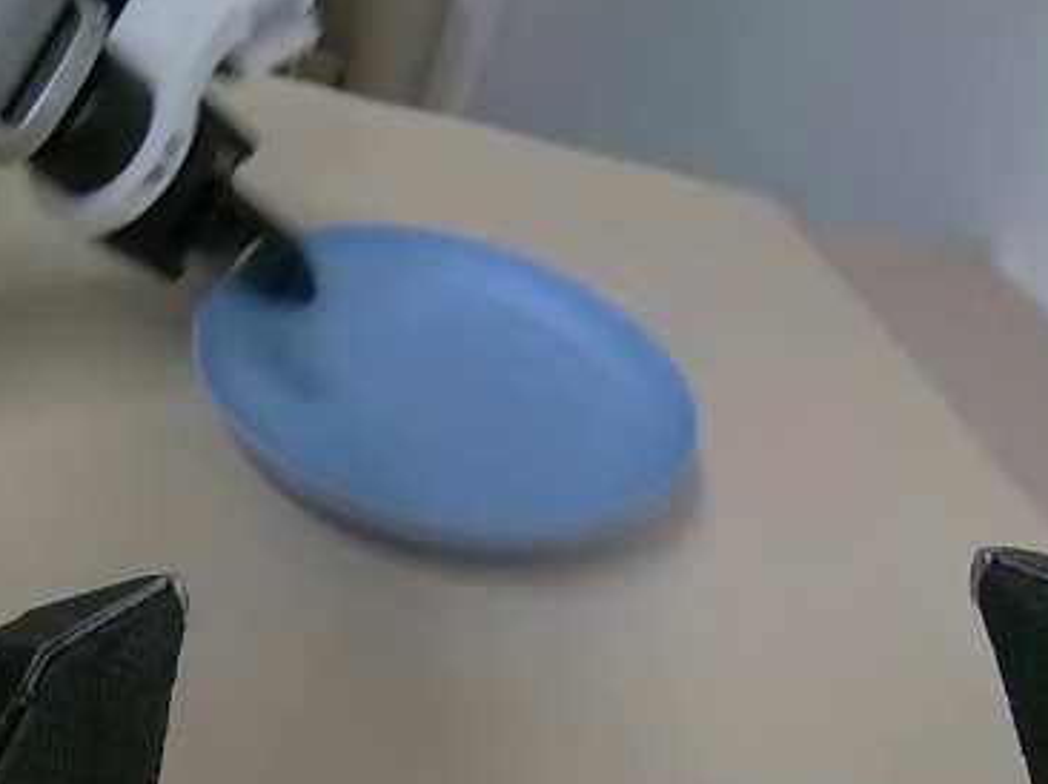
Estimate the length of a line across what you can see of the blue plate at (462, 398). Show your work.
Actual size ≈ 20.3 cm
Edge pixels: (197, 323), (698, 466)
Size in pixels = sqrt((698 - 197)^2 + (466 - 323)^2) = 521 px
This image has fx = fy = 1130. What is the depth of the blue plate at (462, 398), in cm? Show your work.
Distance from the camera = focal length * actual size / size in pixels = 1130 * 20.3 / 521 = 44.0 cm
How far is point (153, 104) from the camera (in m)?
0.367
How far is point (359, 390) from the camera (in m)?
0.440
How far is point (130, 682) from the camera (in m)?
0.086
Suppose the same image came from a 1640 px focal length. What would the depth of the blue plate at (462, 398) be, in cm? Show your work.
Distance from the camera = focal length * actual size / size in pixels = 1640 * 20.3 / 521 = 63.9 cm
